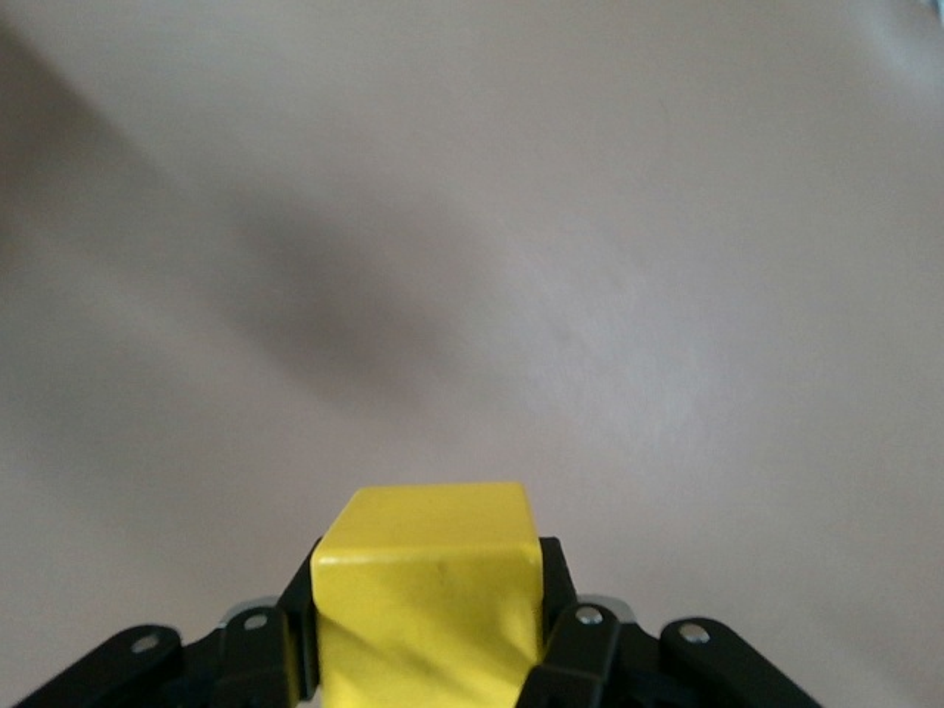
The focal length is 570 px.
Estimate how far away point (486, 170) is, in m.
0.34
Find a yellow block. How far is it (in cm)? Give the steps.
Position in the image: (428, 571)
Edge pixels: (314, 595), (540, 595)
Size in the image = 540 - 314 = 226 px
Physical size ≈ 4.9 cm
Distance from the camera = focal length × physical size / size in the image = 570 × 4.9 / 226 = 12.4 cm
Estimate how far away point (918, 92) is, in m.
0.33
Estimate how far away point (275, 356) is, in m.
0.36
